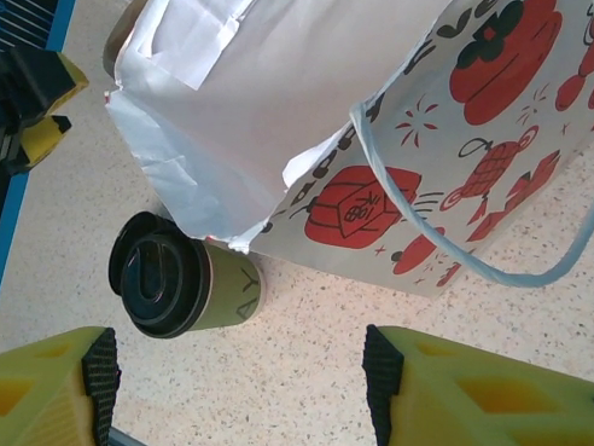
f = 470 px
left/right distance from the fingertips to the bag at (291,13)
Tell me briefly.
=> 3.1 centimetres to the right, more or less.
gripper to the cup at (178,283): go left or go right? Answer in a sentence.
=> I'm going with left.
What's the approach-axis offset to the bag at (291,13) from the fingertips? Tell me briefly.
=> Around 21.3 centimetres to go.
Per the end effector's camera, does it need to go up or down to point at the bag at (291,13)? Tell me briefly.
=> In the picture, up.
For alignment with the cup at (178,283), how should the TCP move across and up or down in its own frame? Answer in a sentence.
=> It's 4.3 centimetres to the left and 15.9 centimetres down.
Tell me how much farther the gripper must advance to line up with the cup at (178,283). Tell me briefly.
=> 21.4 centimetres ahead.
